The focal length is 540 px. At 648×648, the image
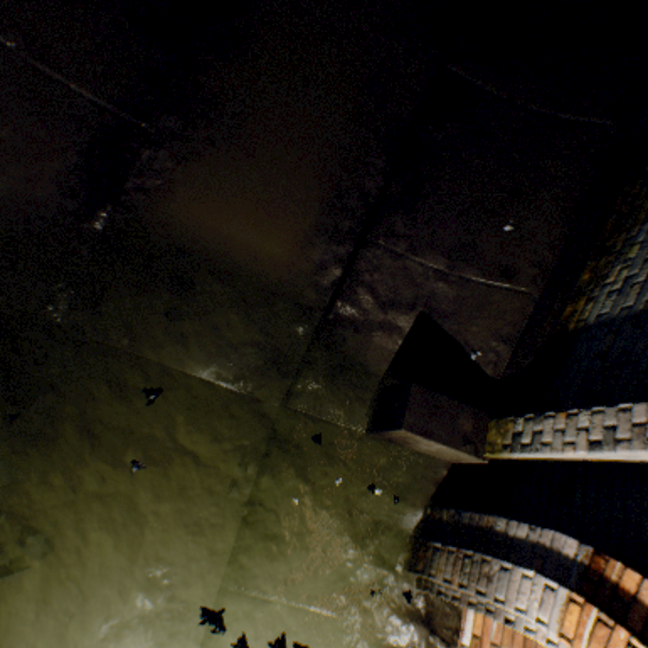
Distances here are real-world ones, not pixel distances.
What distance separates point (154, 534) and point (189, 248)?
1937 millimetres

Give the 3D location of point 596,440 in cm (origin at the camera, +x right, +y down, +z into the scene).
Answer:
(151, 63, 294)

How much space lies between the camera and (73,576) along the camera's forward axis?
352cm

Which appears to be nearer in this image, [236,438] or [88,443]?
[88,443]

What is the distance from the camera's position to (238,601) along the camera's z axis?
372 centimetres

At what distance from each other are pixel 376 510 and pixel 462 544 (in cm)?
75

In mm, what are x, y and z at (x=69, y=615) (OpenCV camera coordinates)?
(-1526, 1741, 3472)

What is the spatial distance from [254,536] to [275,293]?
5.58ft

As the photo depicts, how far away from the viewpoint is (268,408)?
13.8ft

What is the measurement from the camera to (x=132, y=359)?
391 cm

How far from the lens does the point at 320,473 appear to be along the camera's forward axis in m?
4.10

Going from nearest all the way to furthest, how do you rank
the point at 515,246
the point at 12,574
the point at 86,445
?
the point at 12,574 → the point at 86,445 → the point at 515,246

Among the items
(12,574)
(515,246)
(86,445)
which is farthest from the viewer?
(515,246)

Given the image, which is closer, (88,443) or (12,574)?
(12,574)

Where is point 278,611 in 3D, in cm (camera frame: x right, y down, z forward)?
(-30, 192, 379)

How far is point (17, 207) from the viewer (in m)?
3.43

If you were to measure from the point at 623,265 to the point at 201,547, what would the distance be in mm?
3446

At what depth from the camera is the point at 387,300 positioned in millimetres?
4107

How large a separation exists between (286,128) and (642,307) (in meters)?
2.65

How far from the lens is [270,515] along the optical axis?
3.91 m

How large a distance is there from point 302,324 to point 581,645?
8.47ft

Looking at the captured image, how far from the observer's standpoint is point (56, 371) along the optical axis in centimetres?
371
